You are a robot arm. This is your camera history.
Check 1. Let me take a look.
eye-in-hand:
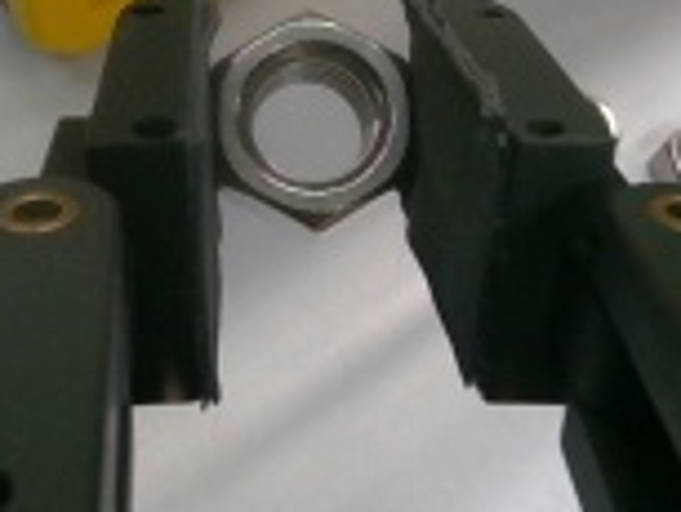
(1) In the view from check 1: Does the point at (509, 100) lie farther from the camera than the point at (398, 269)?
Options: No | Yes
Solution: No
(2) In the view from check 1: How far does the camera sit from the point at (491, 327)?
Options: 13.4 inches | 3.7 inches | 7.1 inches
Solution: 3.7 inches
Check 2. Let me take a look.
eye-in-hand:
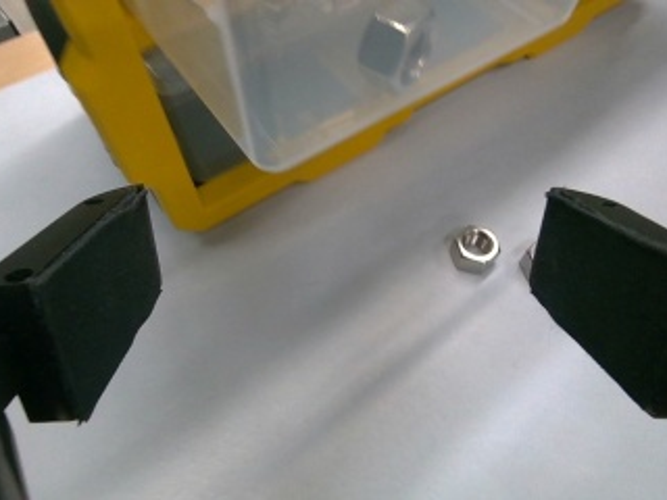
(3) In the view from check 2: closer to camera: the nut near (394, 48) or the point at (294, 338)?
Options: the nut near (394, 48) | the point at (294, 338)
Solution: the nut near (394, 48)
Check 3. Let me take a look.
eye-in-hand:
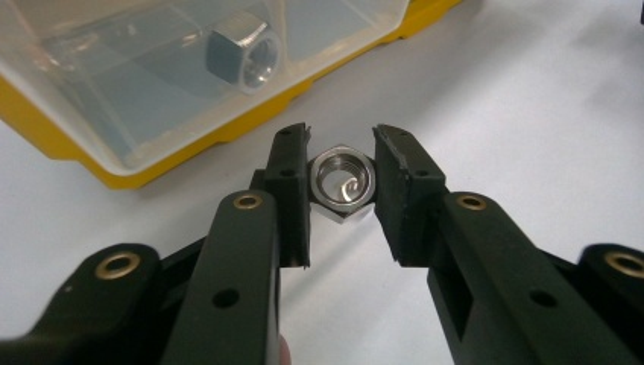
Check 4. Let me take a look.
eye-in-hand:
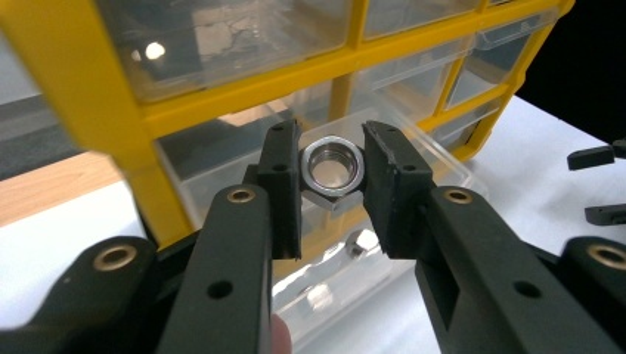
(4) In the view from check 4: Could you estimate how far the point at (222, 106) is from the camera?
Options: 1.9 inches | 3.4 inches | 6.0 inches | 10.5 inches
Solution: 6.0 inches
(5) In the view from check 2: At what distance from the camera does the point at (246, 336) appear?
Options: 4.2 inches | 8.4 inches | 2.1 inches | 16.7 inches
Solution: 8.4 inches
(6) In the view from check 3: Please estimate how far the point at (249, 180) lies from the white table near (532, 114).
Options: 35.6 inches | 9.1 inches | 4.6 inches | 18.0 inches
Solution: 9.1 inches
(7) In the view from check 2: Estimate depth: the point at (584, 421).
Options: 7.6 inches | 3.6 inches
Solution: 7.6 inches
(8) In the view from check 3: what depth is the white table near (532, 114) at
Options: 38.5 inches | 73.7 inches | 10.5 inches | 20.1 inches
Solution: 10.5 inches
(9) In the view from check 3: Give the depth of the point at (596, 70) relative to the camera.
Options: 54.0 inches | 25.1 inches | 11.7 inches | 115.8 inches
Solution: 11.7 inches
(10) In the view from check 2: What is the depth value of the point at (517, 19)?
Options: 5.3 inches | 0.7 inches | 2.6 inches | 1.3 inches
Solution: 5.3 inches
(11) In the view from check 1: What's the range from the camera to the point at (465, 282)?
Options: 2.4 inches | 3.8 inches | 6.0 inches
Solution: 3.8 inches
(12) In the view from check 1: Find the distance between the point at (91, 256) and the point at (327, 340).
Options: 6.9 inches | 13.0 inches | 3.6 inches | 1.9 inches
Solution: 6.9 inches
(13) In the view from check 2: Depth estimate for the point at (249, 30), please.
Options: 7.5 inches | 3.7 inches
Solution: 3.7 inches
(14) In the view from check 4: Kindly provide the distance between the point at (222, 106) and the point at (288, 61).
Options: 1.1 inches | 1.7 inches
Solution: 1.7 inches
